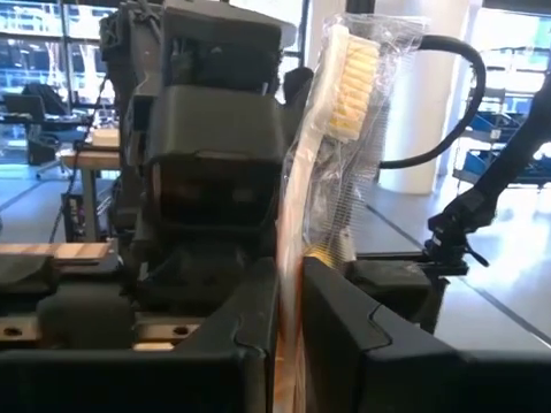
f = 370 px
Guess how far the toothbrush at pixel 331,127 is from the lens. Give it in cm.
Approximately 11.0 centimetres.
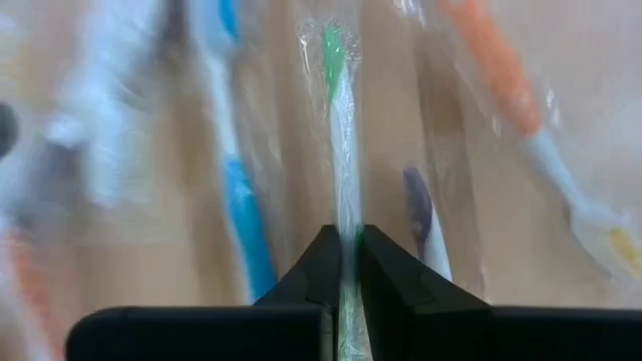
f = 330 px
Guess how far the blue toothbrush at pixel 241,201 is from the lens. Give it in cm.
Approximately 11.3 centimetres.
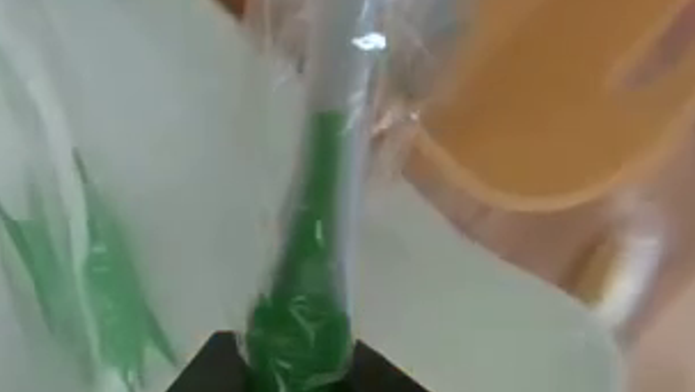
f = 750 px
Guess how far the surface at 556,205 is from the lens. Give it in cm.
Approximately 16.1 centimetres.
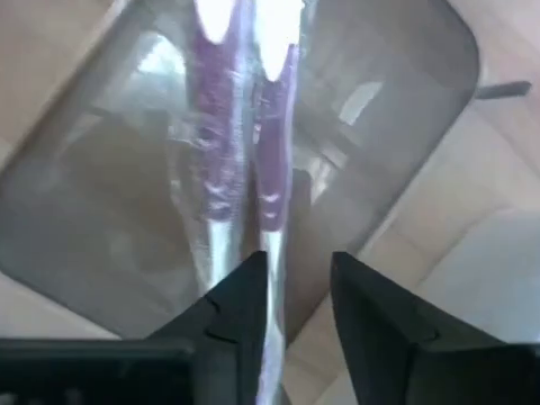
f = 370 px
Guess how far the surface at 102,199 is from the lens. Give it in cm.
Approximately 12.2 centimetres.
